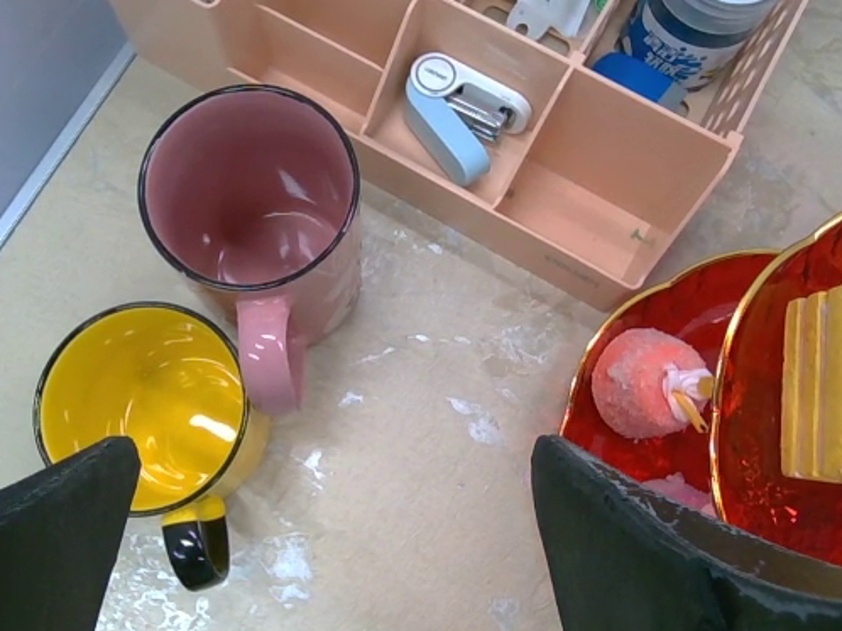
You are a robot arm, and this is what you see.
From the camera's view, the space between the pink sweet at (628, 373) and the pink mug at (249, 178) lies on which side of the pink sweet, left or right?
left
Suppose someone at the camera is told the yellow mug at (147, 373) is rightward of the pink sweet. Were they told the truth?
no
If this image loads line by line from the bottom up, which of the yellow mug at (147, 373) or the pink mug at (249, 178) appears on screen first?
the yellow mug
